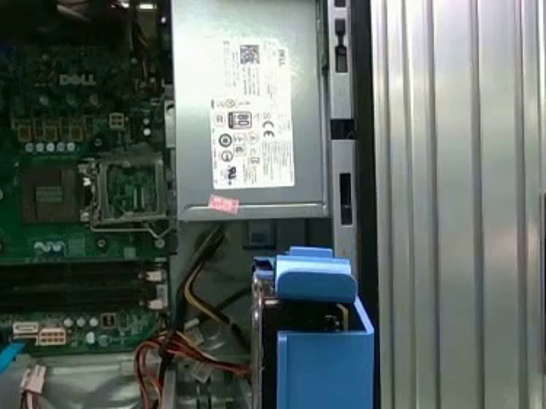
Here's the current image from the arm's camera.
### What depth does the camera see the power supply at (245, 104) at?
11.9 inches

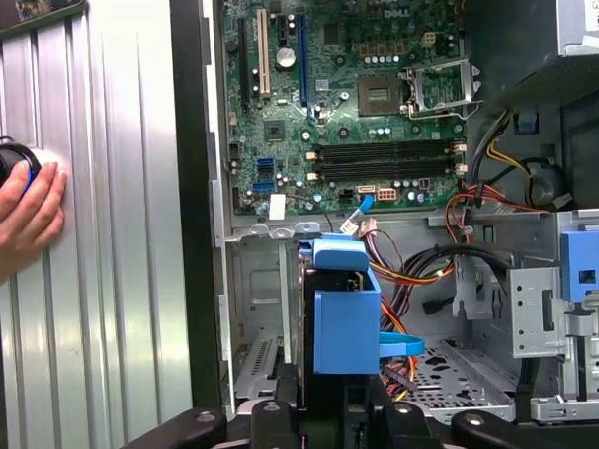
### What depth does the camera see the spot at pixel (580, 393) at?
10.3 inches

